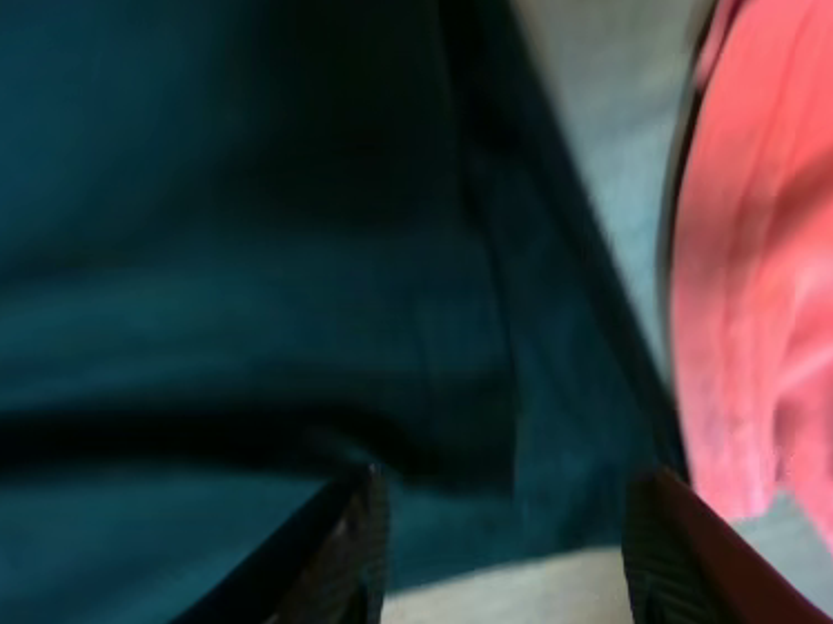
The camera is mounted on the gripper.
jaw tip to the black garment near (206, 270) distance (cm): 9
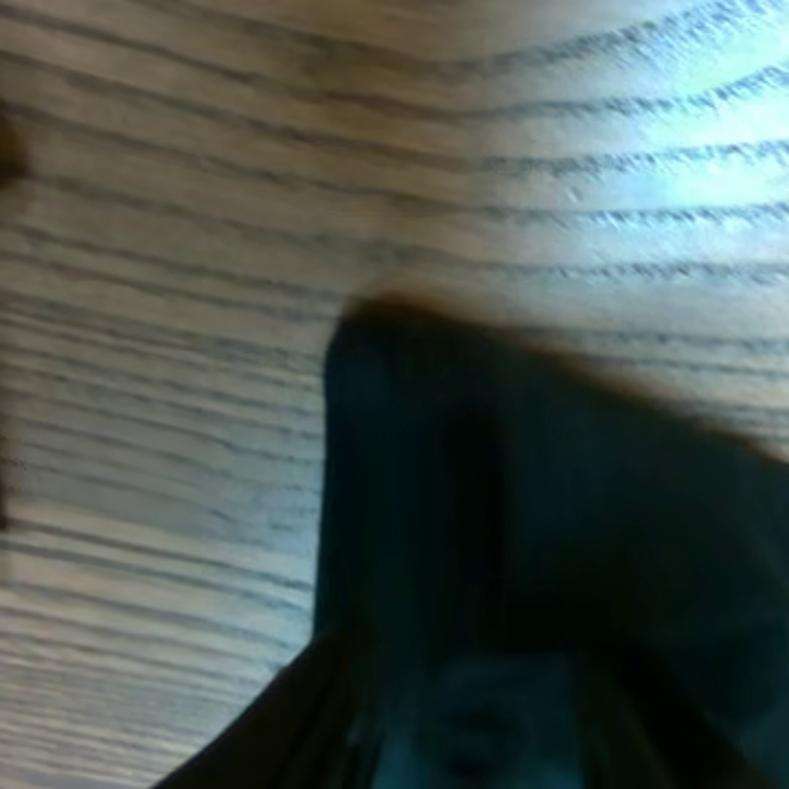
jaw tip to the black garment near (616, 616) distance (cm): 4
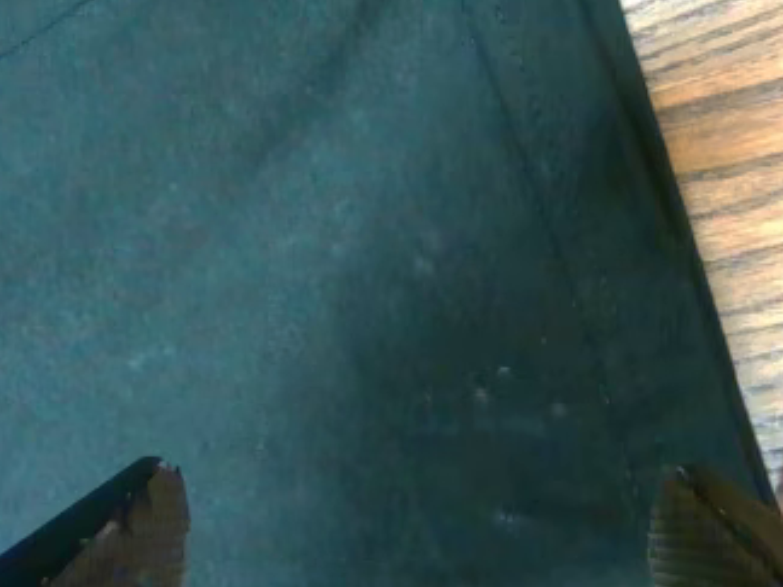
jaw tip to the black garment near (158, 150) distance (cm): 9
